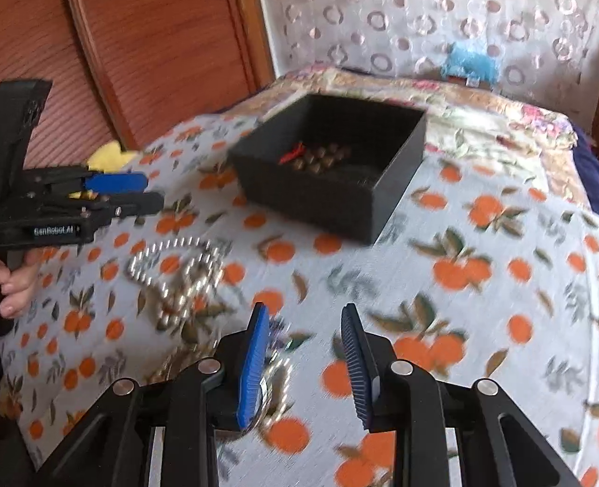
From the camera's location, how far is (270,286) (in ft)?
0.65

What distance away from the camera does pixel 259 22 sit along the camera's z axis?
1744 mm

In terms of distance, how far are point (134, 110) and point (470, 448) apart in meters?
1.08

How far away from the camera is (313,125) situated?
0.29 metres

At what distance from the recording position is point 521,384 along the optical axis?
11.8cm

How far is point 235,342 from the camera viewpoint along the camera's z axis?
0.09 metres

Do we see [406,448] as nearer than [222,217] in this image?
Yes

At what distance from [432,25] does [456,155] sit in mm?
1359

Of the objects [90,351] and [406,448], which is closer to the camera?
[406,448]

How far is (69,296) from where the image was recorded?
8.94 inches

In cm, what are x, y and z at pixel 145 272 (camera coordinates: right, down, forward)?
(-13.6, 2.6, 22.8)

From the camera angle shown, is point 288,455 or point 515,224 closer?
point 288,455

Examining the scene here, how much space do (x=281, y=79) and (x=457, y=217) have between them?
1.34 meters

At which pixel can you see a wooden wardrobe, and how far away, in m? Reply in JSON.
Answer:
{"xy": [96, 42], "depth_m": 0.548}

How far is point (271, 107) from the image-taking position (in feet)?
3.32

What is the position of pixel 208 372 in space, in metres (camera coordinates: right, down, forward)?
(-0.025, 0.035, 0.070)

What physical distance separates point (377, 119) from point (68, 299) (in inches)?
14.21

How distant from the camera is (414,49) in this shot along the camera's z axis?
1.51 metres
